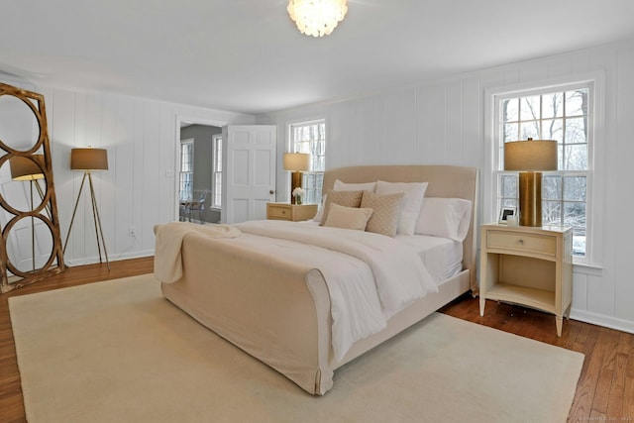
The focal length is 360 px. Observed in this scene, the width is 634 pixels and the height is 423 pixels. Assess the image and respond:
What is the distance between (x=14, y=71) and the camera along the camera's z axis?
388cm

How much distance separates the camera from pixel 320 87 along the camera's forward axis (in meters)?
4.45

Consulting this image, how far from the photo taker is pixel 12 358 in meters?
2.26

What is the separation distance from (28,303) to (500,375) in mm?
3862

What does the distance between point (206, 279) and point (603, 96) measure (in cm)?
352

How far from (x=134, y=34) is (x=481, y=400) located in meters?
3.51

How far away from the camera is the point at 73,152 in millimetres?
4395

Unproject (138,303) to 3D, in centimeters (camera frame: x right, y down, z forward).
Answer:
(-164, 84, 326)

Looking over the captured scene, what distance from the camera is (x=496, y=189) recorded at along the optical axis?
3635 millimetres

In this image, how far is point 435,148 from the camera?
13.2ft

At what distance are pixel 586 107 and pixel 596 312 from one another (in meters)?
1.76

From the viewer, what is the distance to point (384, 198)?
3.35 metres

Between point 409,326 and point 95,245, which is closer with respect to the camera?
point 409,326

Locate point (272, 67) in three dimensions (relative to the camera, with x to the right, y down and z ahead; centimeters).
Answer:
(-46, -150, 372)

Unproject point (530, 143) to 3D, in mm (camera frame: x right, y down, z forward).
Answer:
(1726, -553, 2881)

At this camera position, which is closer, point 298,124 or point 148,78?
point 148,78

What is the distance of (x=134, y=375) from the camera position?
204 cm

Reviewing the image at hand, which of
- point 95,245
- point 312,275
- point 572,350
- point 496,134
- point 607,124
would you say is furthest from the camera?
point 95,245

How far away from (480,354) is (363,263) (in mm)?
1044

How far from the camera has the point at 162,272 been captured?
3.09 meters

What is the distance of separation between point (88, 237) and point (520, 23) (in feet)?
17.6

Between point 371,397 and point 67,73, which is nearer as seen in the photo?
point 371,397

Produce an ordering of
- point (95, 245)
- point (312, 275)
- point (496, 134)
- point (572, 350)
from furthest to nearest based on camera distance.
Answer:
point (95, 245)
point (496, 134)
point (572, 350)
point (312, 275)
